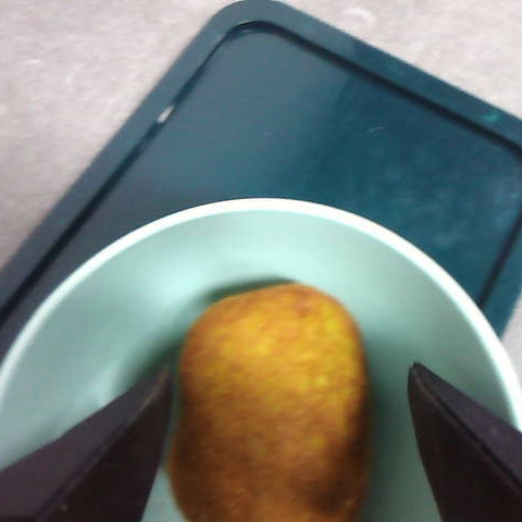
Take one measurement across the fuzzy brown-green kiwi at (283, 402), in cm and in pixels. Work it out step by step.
True size ≈ 4.9 cm
Endpoints: (182, 402), (367, 402)
Apparent size = 367 - 182 = 185 px
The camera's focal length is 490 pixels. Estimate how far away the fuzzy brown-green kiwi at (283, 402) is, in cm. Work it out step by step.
Distance = focal length * true size / apparent size = 490 * 4.9 / 185 = 13.0 cm
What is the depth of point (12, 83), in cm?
21.0
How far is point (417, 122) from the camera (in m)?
0.207
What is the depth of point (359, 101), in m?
0.210
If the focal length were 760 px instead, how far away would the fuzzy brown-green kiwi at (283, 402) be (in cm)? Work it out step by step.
Distance = focal length * true size / apparent size = 760 * 4.9 / 185 = 20.1 cm
